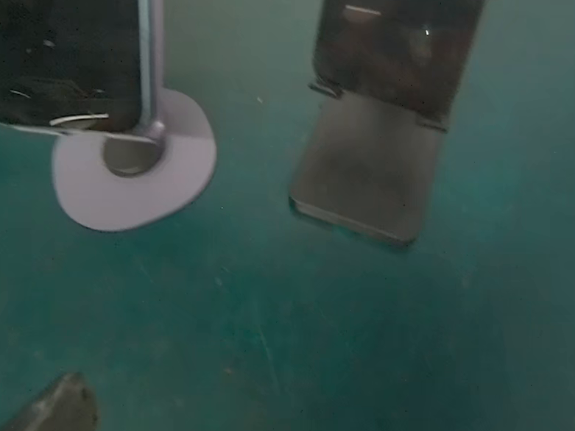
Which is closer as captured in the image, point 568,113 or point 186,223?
point 186,223

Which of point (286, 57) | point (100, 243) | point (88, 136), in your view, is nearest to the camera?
point (100, 243)

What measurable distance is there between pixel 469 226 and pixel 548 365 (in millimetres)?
68

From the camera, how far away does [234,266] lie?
9.92 inches

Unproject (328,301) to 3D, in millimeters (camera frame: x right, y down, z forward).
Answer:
(21, 36, 244)

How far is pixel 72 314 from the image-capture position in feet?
0.801

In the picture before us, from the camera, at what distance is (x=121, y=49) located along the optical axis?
203 millimetres

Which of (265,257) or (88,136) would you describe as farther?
(88,136)

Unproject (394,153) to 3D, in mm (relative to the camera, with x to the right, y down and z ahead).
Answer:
(61, -33, 271)

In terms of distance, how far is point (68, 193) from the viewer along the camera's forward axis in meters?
0.269

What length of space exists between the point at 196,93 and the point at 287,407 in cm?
16.9

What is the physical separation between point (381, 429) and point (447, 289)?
6.6cm

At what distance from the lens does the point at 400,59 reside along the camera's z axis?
0.736 feet

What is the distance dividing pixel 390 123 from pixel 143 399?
175 mm

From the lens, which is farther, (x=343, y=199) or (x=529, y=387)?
(x=343, y=199)

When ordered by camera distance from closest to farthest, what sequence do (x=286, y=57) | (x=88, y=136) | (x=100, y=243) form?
(x=100, y=243) < (x=88, y=136) < (x=286, y=57)

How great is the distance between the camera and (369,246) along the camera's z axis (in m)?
0.255

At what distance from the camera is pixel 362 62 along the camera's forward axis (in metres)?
0.231

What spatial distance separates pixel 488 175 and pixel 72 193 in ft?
0.731

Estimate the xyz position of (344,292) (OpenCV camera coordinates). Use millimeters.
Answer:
(28, 32, 246)

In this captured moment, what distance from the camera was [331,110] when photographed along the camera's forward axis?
283 mm

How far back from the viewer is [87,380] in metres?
0.232
